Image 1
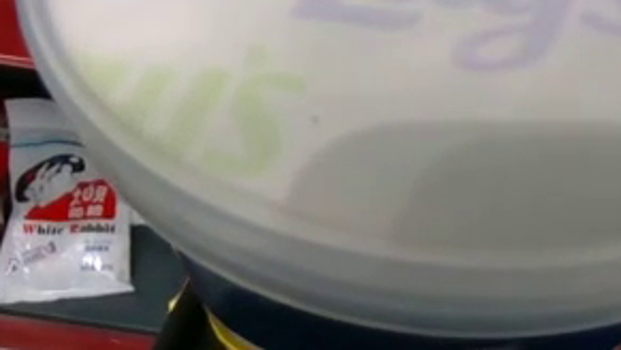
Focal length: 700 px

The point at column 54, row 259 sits 69.4 cm from the camera.
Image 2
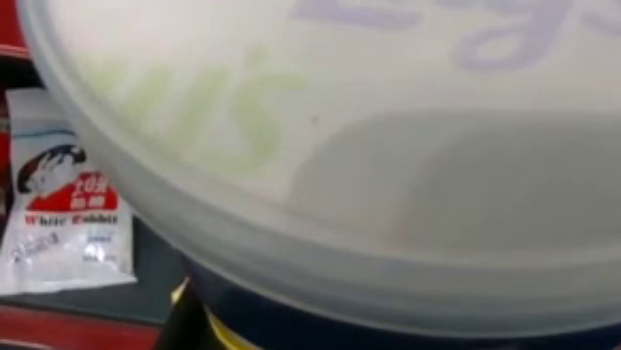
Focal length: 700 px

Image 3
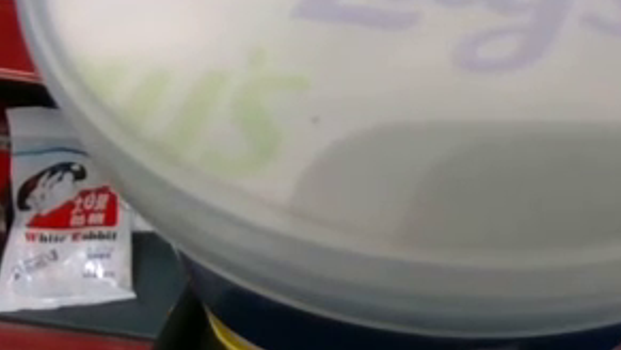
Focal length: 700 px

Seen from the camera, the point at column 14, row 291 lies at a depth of 69.3 cm.
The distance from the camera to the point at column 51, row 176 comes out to 73.0 cm.
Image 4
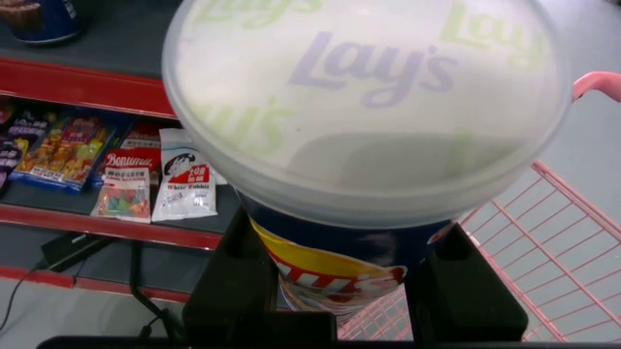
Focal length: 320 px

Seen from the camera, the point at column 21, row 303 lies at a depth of 103.6 cm.
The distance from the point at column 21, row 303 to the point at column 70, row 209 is 63.0 cm.
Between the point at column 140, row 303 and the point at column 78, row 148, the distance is 57.2 cm.
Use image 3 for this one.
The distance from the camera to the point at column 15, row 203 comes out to 71.8 cm.
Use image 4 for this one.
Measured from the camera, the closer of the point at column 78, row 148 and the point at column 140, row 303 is the point at column 78, row 148.
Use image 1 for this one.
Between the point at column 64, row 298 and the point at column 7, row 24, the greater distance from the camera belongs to the point at column 64, row 298.
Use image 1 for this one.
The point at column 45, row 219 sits 70.6 cm from the camera.
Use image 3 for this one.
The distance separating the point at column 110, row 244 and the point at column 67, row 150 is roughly 11.5 cm.
